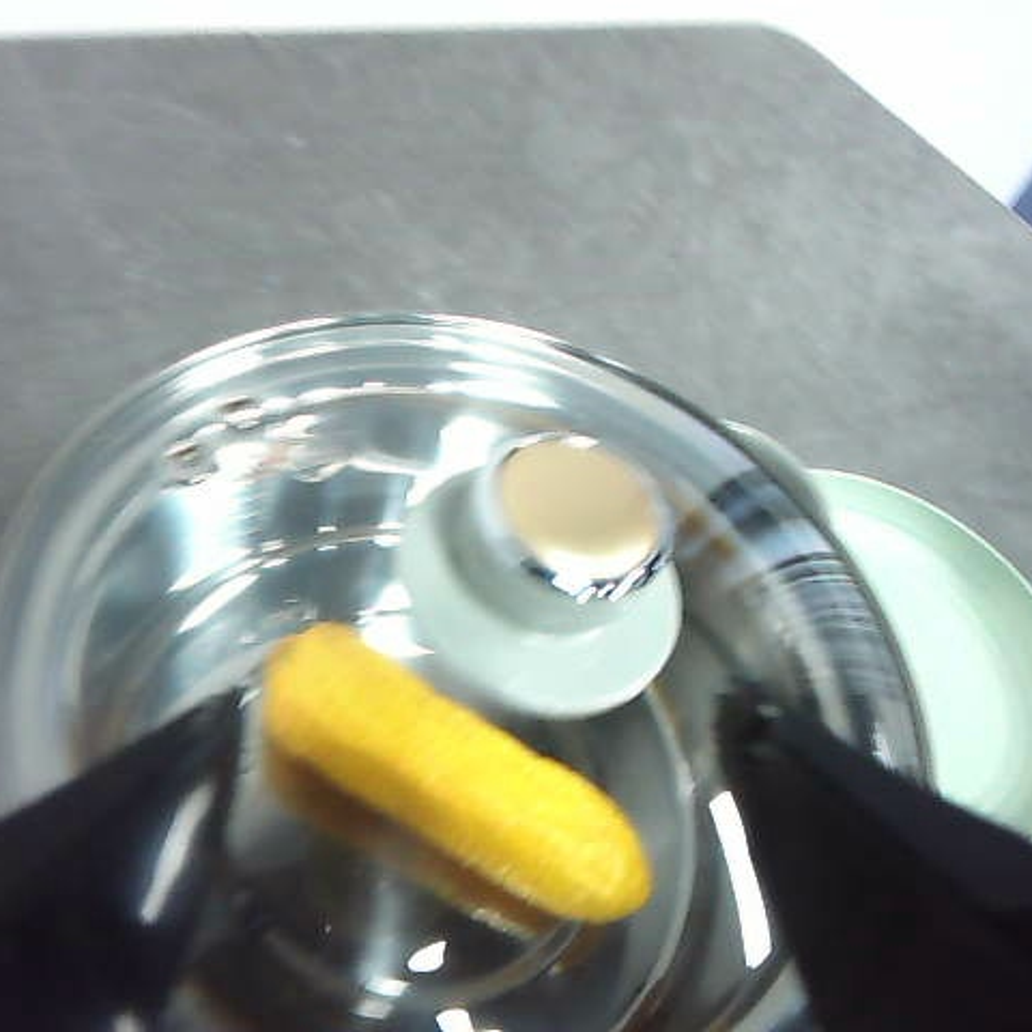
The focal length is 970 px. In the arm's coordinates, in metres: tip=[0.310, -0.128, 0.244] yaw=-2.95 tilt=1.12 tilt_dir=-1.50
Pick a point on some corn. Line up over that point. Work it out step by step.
Corn: pixel (413, 753)
Spot straight below the gripper: below the image
Gap right in the image: about 0.012 m
Gap up in the image: about 0.073 m
Image right, in the arm's axes = (cos(yaw), sin(yaw)) = (cos(-2.95), sin(-2.95)) = (-0.982, -0.190)
Image up, in the arm's axes = (-sin(yaw), cos(yaw)) = (0.190, -0.982)
Move = gap right * image right + gap up * image up = 0.012 * (-0.982, -0.190) + 0.073 * (0.190, -0.982) = (0.002, -0.074) m
Target = tip + move = (0.310, -0.128) + (0.002, -0.074) = (0.312, -0.202) m
Distance to move = sqrt(0.002^2 + (-0.074)^2) = 0.074 m
Lined up already (within 0.02 m)? 0.074 >= 0.02, so no
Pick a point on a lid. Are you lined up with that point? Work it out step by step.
Lid: pixel (237, 506)
Spot straight below the gripper: below the image
Gap right in the image: about -0.051 m
Gap up in the image: about 0.137 m
Image right, in the arm's axes = (cos(yaw), sin(yaw)) = (cos(-2.95), sin(-2.95)) = (-0.982, -0.190)
Image up, in the arm's axes = (-sin(yaw), cos(yaw)) = (0.190, -0.982)
Move = gap right * image right + gap up * image up = -0.051 * (-0.982, -0.190) + 0.137 * (0.190, -0.982) = (0.076, -0.125) m
Target = tip + move = (0.310, -0.128) + (0.076, -0.125) = (0.386, -0.253) m
Distance to move = sqrt(0.076^2 + (-0.125)^2) = 0.146 m
Lined up (within 0.02 m)? 0.146 >= 0.02, so no
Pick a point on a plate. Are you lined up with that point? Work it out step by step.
Plate: pixel (1007, 699)
Spot straight below the gripper: below the image
Gap right in the image: about 0.313 m
Gap up in the image: about 0.188 m
Image right, in the arm's axes = (cos(yaw), sin(yaw)) = (cos(-2.95), sin(-2.95)) = (-0.982, -0.190)
Image up, in the arm's axes = (-sin(yaw), cos(yaw)) = (0.190, -0.982)
Move = gap right * image right + gap up * image up = 0.313 * (-0.982, -0.190) + 0.188 * (0.190, -0.982) = (-0.272, -0.244) m
Target = tip + move = (0.310, -0.128) + (-0.272, -0.244) = (0.038, -0.372) m
Distance to move = sqrt((-0.272)^2 + (-0.244)^2) = 0.365 m
Lined up (within 0.02 m)? 0.365 >= 0.02, so no
